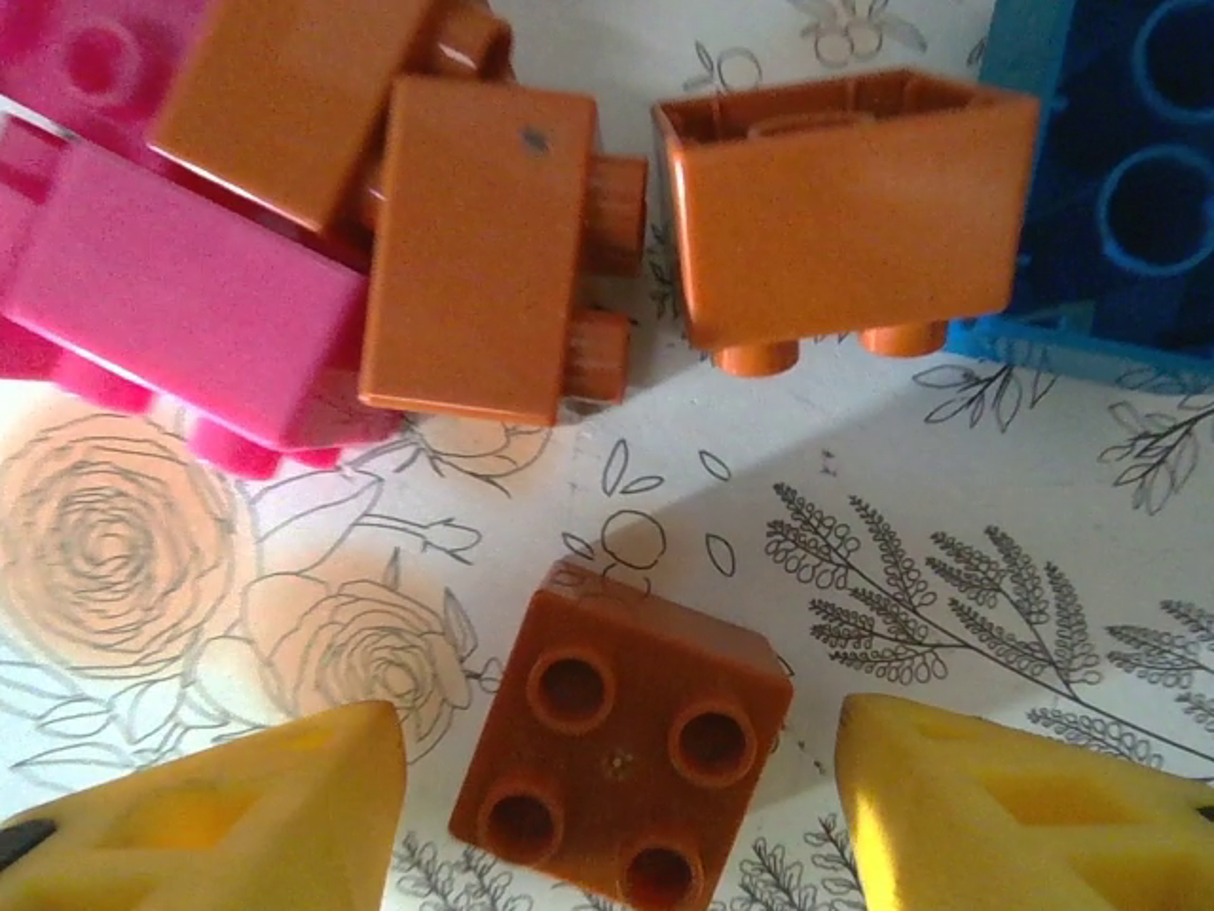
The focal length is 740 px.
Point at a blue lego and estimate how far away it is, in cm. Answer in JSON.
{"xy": [1114, 266], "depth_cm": 7.6}
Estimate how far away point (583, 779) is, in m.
0.083
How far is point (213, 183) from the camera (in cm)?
7.1
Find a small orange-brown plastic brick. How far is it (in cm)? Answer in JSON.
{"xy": [630, 731], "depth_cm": 8.2}
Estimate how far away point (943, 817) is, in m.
0.066
